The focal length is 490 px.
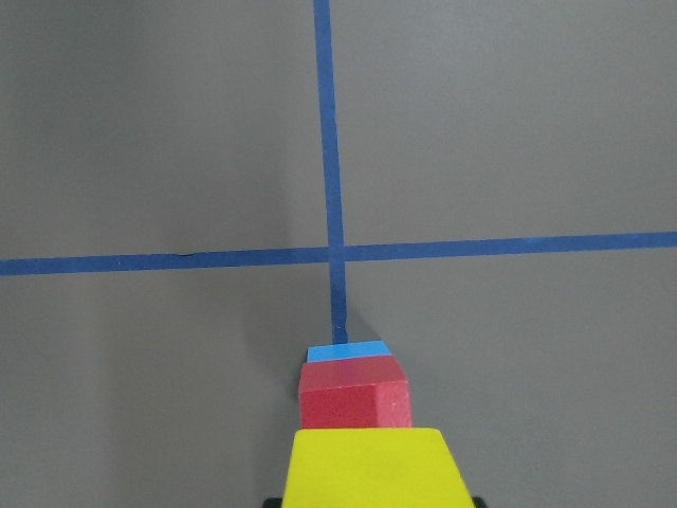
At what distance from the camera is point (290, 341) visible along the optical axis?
0.317 meters

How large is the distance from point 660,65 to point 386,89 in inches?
7.05

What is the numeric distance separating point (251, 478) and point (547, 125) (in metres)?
0.299

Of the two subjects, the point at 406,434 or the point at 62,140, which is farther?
the point at 62,140

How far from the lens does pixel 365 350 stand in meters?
0.299

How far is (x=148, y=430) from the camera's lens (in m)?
0.317

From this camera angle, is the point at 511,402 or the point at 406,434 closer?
the point at 406,434

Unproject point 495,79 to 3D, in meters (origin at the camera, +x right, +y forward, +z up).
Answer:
(0.100, 0.314, 0.113)

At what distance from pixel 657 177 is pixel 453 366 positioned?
0.182 m

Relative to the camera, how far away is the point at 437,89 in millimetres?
313

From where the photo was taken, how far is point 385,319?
0.318 m

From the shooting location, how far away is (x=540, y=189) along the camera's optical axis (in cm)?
31.7

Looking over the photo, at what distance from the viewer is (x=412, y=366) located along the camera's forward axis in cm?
32.0

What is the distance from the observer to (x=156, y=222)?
31.2 cm

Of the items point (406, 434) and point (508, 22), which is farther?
point (508, 22)

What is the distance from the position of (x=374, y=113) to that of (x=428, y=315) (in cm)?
13.4

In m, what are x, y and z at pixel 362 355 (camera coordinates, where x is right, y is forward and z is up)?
(0.014, 0.292, -0.059)

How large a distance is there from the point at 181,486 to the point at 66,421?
85 millimetres

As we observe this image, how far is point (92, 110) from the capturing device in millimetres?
308

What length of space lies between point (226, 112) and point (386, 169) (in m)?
0.107

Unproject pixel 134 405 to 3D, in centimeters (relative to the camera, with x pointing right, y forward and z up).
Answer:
(-13.1, 31.6, -9.7)
